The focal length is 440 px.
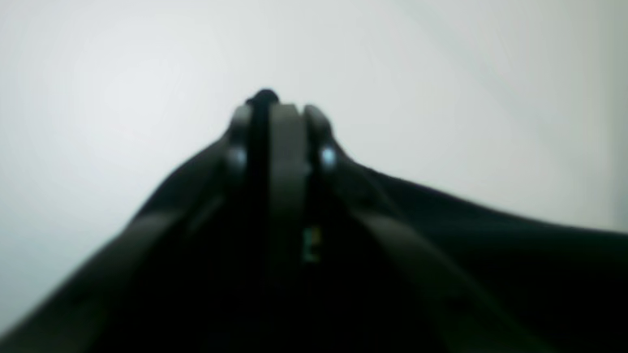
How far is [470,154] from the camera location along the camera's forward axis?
0.820 feet

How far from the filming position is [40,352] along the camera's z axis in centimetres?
5.1

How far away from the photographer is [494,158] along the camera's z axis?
0.254 m

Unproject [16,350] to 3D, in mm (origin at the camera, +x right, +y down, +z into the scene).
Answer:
(-37, 22, 51)

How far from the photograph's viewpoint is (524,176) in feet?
0.846

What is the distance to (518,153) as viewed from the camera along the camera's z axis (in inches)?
10.21

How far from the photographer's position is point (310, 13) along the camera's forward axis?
236 millimetres

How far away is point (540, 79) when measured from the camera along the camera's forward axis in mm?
275

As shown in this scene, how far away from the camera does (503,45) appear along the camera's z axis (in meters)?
0.270

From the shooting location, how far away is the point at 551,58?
280 mm
